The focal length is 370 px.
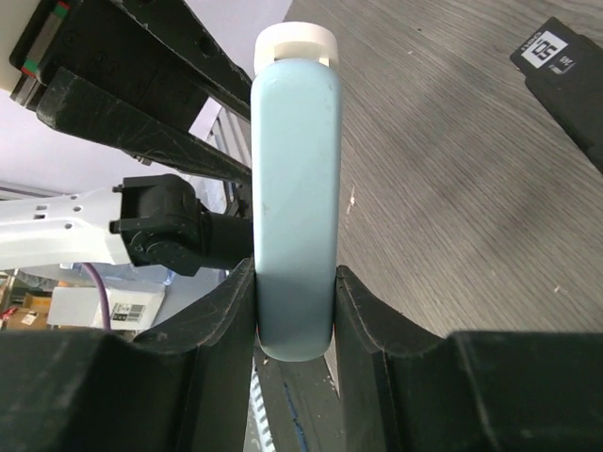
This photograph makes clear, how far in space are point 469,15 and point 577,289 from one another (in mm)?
189

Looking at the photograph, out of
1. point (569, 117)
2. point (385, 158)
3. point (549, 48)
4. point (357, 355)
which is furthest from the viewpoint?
point (385, 158)

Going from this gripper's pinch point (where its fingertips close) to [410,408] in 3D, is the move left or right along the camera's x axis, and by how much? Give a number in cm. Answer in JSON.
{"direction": "right", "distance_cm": 1.9}

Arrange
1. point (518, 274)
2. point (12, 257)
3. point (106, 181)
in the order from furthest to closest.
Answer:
point (106, 181) > point (12, 257) > point (518, 274)

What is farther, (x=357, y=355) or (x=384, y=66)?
(x=384, y=66)

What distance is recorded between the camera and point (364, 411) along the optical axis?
0.253ft

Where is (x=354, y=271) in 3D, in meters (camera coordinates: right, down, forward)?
(0.041, 0.037, 0.295)

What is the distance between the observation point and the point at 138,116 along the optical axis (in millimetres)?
157

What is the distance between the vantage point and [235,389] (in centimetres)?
9.6

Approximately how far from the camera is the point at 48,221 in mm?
321

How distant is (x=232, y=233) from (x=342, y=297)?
0.30 metres

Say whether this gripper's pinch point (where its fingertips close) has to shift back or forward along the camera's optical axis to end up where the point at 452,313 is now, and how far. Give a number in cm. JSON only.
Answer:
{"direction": "forward", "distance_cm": 7.0}

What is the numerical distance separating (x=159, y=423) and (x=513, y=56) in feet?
0.69

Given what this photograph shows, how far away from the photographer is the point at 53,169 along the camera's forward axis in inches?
23.23

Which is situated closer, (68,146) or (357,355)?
(357,355)

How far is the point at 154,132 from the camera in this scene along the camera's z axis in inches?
6.46

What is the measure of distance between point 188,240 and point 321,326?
0.25 m

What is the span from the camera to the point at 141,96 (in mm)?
173

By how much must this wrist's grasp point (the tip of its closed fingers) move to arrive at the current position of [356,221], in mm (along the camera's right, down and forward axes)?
(47, -21, 155)

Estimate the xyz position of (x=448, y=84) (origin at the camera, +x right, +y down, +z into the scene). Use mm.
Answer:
(100, -97, 252)

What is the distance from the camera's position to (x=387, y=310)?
0.10 meters

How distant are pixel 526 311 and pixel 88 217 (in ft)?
1.11

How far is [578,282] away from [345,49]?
0.29m

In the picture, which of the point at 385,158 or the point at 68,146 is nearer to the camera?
the point at 385,158

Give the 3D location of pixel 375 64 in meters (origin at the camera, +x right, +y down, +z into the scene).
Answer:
(0.063, -0.140, 0.320)

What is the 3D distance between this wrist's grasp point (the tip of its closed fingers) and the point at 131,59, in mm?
116

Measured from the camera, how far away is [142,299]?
2.223 ft
